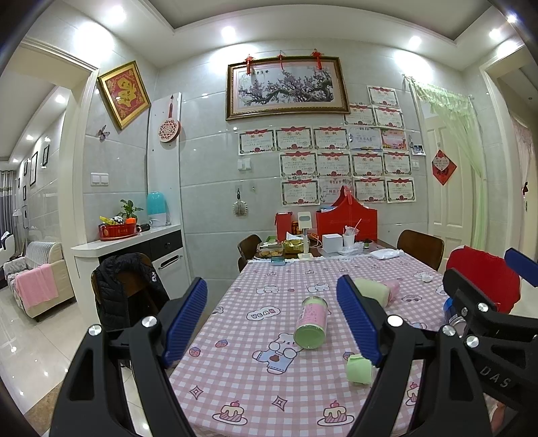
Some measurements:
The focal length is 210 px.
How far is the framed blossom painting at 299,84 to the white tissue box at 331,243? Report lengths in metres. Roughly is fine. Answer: Roughly 1.23 meters in a straight line.
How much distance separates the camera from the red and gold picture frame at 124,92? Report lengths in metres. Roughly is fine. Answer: Approximately 1.09 meters.
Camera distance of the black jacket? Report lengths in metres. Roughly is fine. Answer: The camera is 0.64 meters from the black jacket.
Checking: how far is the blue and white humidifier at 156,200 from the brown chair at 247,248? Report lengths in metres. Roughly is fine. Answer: approx 0.88 meters
